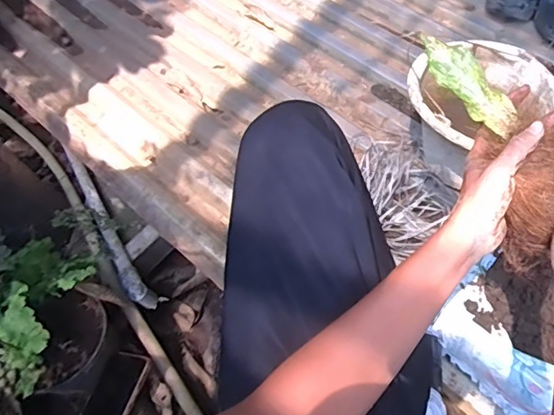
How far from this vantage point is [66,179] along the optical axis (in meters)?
1.104

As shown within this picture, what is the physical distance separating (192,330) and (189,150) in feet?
1.111

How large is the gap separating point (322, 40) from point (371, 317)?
0.781 metres

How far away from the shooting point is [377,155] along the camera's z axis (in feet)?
2.857

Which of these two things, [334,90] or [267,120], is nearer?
[267,120]

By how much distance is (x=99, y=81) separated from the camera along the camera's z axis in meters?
1.135

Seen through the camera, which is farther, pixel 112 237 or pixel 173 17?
pixel 173 17

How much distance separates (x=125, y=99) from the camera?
1116mm

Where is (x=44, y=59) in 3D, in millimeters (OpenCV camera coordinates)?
(-497, -327, 1181)

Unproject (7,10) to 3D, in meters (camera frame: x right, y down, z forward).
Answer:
(-0.607, -0.459, 1.256)

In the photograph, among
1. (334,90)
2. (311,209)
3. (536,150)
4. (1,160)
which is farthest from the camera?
(334,90)

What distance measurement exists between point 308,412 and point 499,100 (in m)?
0.339

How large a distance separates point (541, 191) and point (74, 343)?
65.3 cm

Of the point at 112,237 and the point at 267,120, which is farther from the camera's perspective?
the point at 112,237

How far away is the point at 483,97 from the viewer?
0.467 m

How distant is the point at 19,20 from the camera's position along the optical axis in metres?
1.233

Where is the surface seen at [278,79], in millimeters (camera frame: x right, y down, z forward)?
(10, -272, 1062)

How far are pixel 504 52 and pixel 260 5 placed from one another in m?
0.605

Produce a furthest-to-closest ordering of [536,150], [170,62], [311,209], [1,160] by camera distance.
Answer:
1. [170,62]
2. [1,160]
3. [311,209]
4. [536,150]

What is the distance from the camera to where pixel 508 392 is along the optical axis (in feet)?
2.062

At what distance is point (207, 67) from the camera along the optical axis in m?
1.098

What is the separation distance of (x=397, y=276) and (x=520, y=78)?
20.15 inches

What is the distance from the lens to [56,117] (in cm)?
108.0
